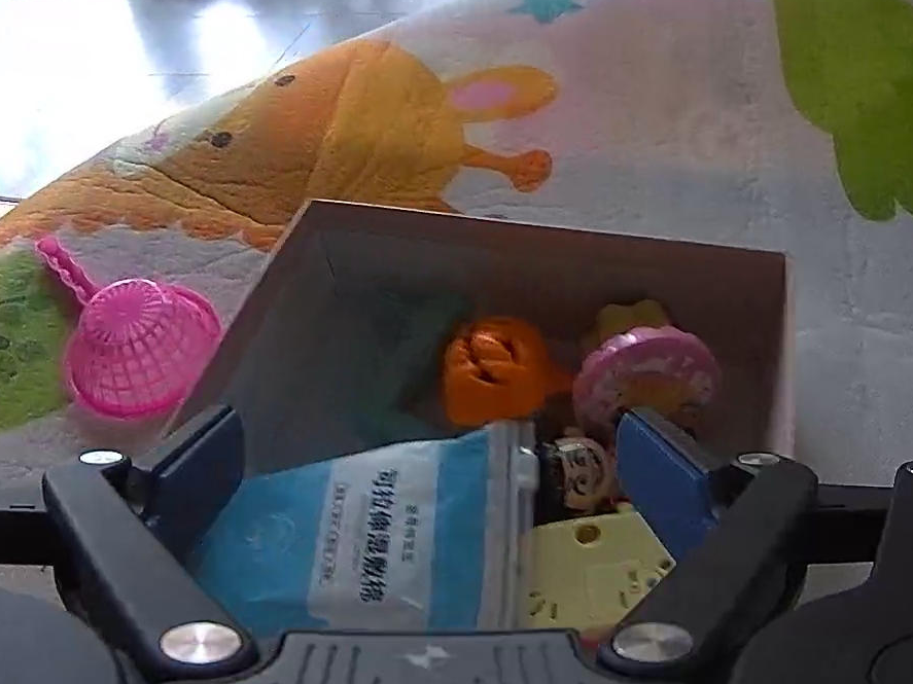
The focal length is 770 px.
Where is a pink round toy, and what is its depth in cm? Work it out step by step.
Position in the image: (644, 375)
Edge pixels: (573, 400), (712, 353)
Span in pixels = sqrt((712 - 573)^2 + (400 - 353)^2) = 147 px
True span: about 5.2 cm
Distance = focal length * true span / span in pixels = 770 * 5.2 / 147 = 27.2 cm
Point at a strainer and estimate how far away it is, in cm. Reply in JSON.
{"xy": [140, 345], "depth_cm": 32.3}
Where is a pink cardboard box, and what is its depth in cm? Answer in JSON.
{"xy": [521, 252], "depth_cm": 29.4}
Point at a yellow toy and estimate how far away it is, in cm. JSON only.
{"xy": [593, 571], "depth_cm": 21.8}
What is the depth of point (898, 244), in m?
0.32
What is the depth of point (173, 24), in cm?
199.2
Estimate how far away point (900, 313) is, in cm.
30.0
